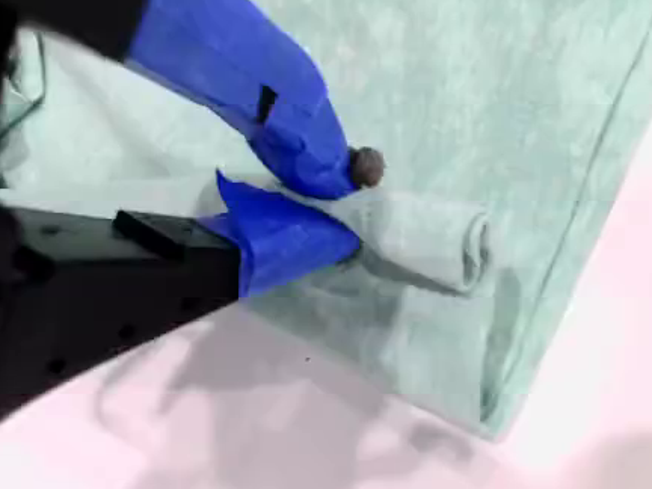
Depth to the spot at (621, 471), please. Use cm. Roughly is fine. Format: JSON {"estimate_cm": 13}
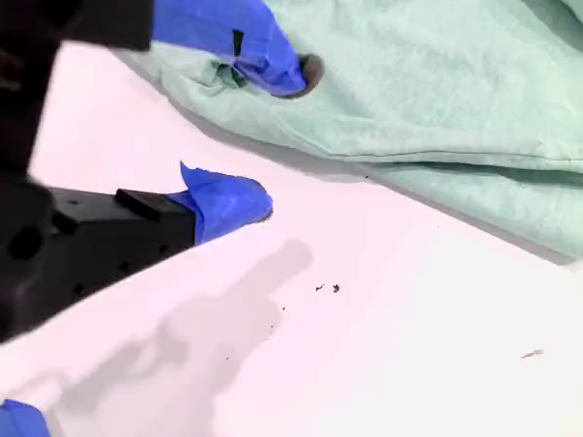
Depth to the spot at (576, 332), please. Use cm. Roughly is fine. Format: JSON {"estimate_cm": 17}
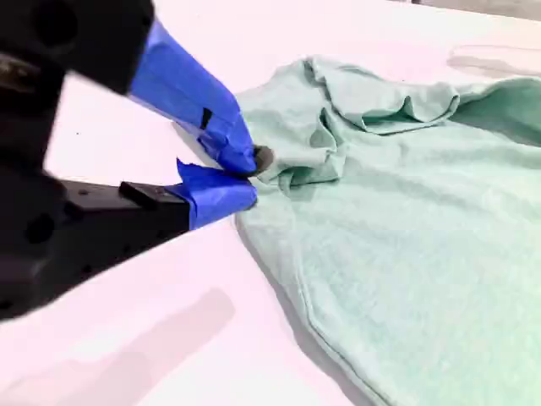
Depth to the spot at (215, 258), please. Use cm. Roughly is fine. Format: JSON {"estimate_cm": 18}
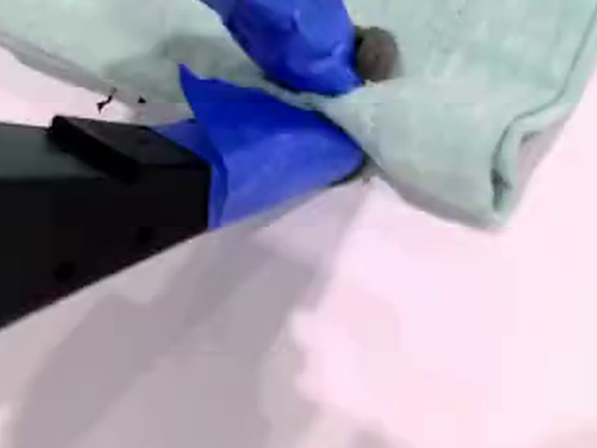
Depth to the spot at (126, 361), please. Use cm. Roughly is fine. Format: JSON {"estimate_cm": 16}
